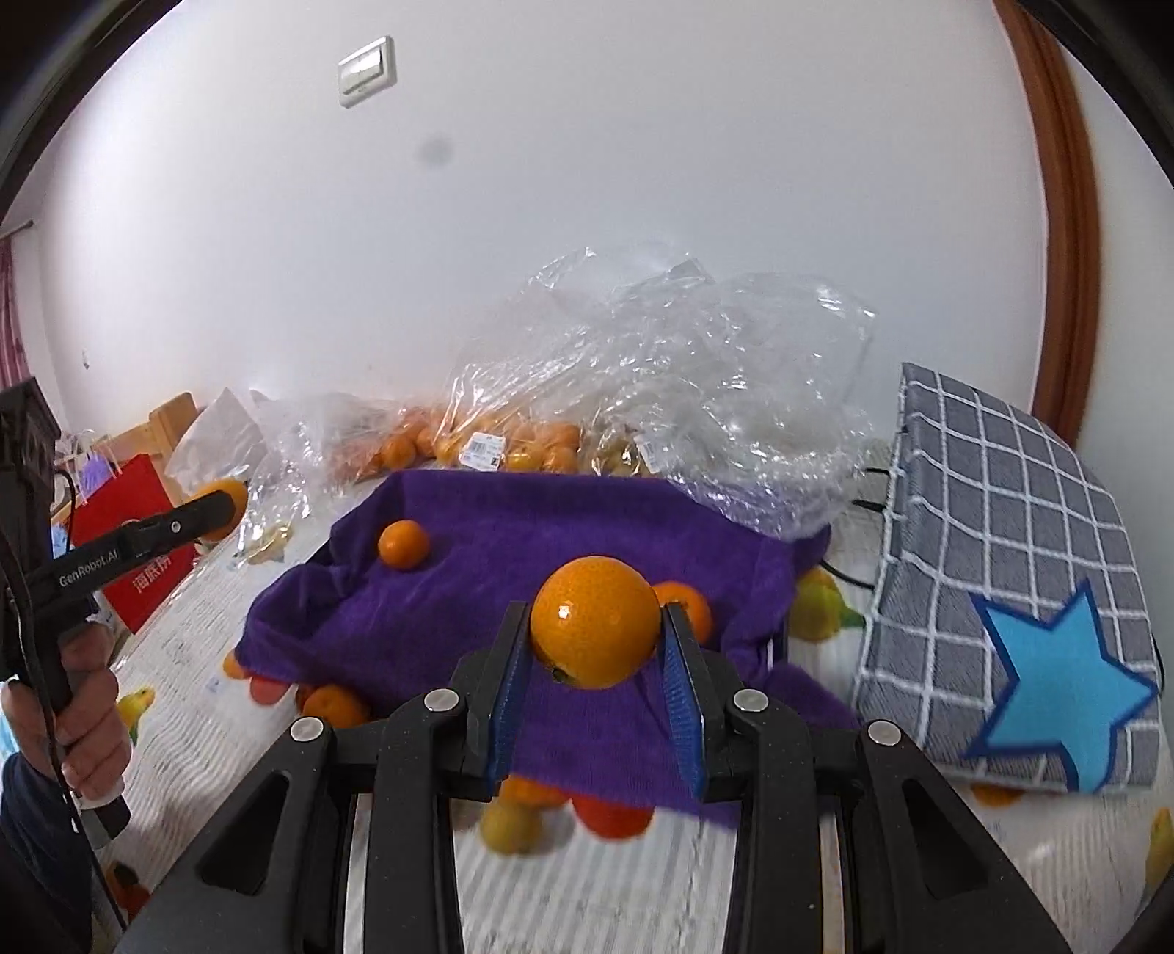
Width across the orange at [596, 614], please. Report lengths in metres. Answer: about 0.032 m
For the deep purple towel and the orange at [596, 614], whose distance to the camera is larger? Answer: the deep purple towel
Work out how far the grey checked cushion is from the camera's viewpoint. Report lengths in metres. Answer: about 0.230 m
